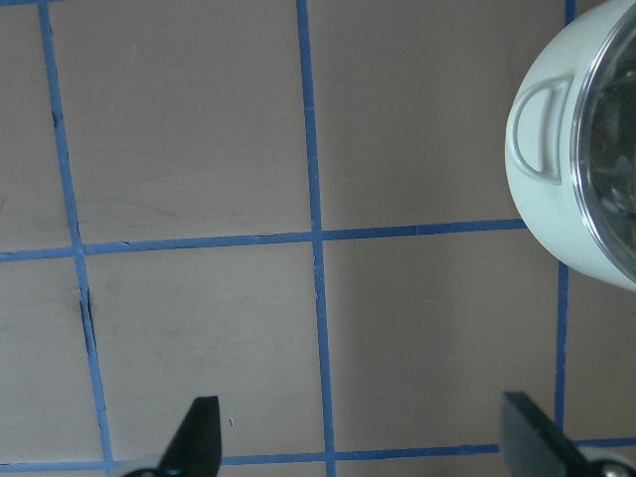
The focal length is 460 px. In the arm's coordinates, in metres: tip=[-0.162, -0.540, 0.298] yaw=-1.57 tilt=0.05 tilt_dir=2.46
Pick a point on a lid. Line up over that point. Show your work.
Lid: at (603, 129)
Going straight down, the gripper lands at: (343, 254)
Error right in the image: about 0.225 m
Error up in the image: about 0.114 m
Image right, in the arm's axes = (cos(yaw), sin(yaw)) = (cos(-1.57), sin(-1.57)) = (0.001, -1.000)
Image up, in the arm's axes = (-sin(yaw), cos(yaw)) = (1.000, 0.001)
Move = error right * image right + error up * image up = 0.225 * (0.001, -1.000) + 0.114 * (1.000, 0.001) = (0.114, -0.225) m
Target = tip + move = (-0.162, -0.540) + (0.114, -0.225) = (-0.048, -0.765) m
Distance to move = sqrt(0.114^2 + (-0.225)^2) = 0.252 m
Already lined up (within 0.02 m)? 0.252 >= 0.02, so no
